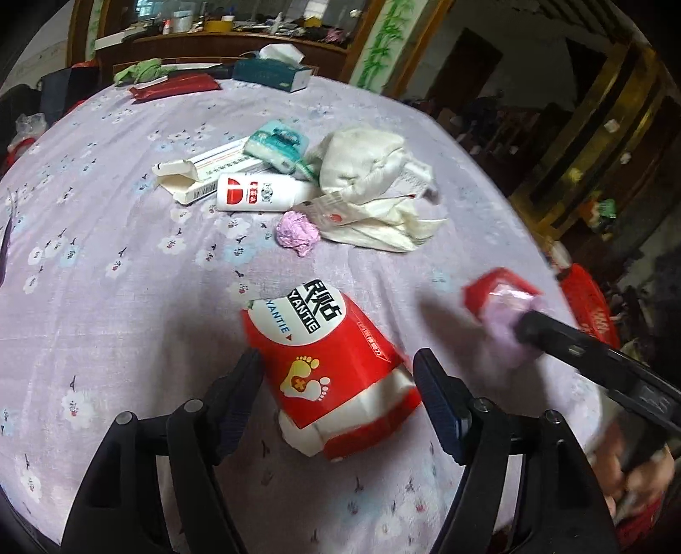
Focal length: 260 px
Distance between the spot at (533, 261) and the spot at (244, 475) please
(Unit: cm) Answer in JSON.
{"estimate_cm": 42.9}
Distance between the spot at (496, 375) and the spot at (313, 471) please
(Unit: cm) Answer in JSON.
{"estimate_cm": 16.0}
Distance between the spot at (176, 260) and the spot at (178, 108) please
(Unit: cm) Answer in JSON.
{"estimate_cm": 29.9}
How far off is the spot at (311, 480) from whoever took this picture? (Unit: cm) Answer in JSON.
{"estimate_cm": 10.3}
